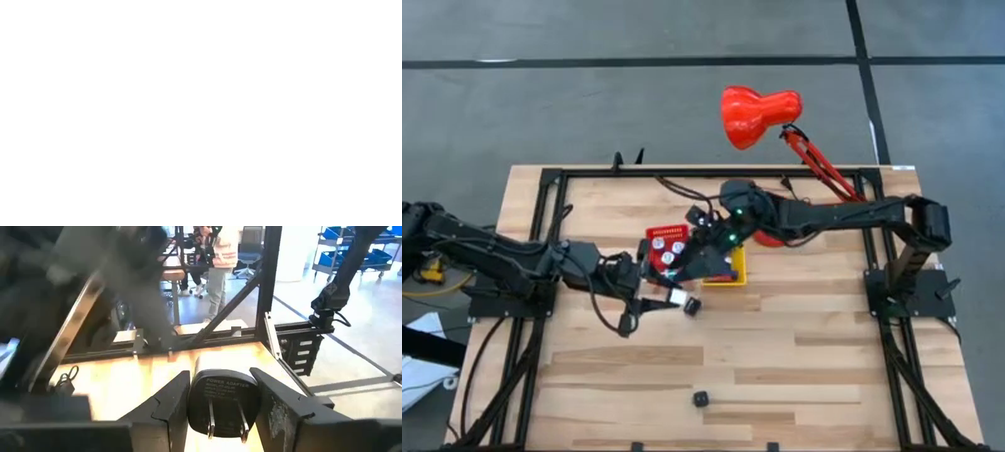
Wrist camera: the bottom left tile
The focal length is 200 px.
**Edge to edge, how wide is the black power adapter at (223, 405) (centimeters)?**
3.0

